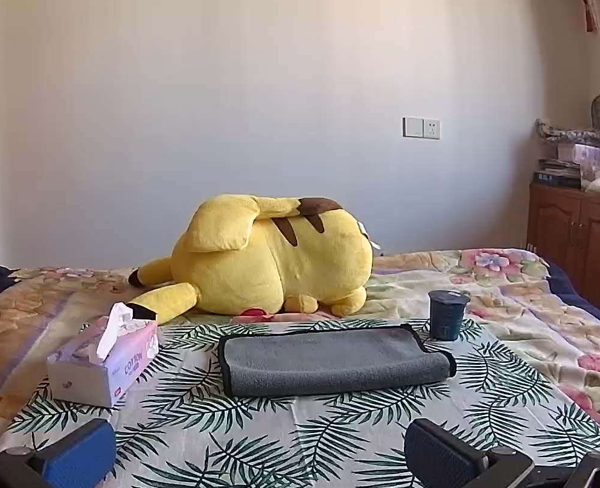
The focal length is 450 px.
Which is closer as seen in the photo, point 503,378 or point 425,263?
point 503,378

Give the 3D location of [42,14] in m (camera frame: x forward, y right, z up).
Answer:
(1.520, -1.055, 1.044)

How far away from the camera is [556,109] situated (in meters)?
1.852

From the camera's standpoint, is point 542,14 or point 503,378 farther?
point 542,14

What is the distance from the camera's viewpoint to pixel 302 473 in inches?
13.95

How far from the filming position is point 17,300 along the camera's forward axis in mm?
738

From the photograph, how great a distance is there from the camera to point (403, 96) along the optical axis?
1.782 meters

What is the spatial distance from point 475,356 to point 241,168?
1336 mm

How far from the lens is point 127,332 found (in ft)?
1.716

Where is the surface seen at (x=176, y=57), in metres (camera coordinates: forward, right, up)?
(1.645, -0.471, 0.764)

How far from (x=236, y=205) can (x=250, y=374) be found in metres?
0.394

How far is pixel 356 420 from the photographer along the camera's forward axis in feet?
1.443

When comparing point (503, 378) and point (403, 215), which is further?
point (403, 215)

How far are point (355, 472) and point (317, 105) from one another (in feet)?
5.205

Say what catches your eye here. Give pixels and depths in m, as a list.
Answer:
- dark blue cup [446, 314]: 0.650 m
- yellow plush toy [268, 262]: 0.803 m
- tissue box [111, 362]: 0.447 m
- palm-leaf cloth [259, 444]: 0.393 m

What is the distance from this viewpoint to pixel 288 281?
0.817 m

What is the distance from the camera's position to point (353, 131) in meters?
1.786

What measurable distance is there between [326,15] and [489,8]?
771 mm
